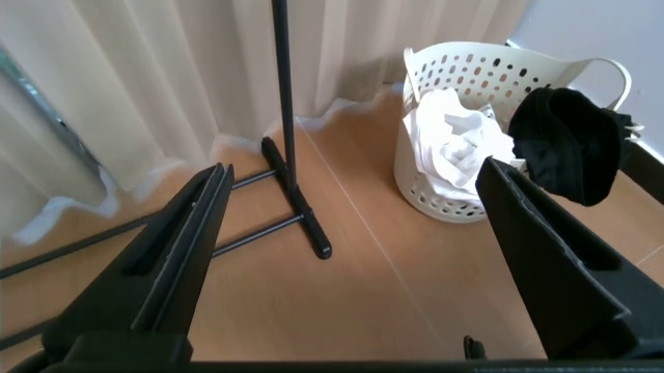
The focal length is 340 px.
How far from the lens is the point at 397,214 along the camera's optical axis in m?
0.930

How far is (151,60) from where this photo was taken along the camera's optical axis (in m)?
0.657

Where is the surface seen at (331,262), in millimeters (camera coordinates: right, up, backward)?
(5, -191, -845)

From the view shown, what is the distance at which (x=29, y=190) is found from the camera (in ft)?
2.639

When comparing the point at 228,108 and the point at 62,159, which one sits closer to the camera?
the point at 62,159

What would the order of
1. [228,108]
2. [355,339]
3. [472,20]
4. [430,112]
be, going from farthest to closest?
[472,20] → [228,108] → [355,339] → [430,112]

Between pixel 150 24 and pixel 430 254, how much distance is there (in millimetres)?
798

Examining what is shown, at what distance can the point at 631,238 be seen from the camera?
3.040 ft

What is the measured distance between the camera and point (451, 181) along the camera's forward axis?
0.591 m

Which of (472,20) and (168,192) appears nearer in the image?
(168,192)

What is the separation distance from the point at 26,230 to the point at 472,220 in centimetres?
112.9

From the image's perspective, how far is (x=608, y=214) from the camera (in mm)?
967

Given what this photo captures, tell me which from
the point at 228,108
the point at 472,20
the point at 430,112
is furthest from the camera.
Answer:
the point at 472,20

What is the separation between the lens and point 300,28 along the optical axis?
0.816 m

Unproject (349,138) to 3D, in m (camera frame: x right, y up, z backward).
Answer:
(0.063, 0.151, -1.082)

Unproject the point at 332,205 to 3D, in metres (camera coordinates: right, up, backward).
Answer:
(0.009, -0.055, -0.937)

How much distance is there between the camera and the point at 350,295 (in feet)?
2.627

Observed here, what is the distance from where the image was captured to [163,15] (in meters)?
0.653

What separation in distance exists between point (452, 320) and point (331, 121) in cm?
68.2

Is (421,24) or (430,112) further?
(421,24)

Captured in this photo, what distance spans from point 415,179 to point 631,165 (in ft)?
2.422

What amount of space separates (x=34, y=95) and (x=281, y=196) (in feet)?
1.832

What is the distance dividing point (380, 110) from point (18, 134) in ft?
3.095
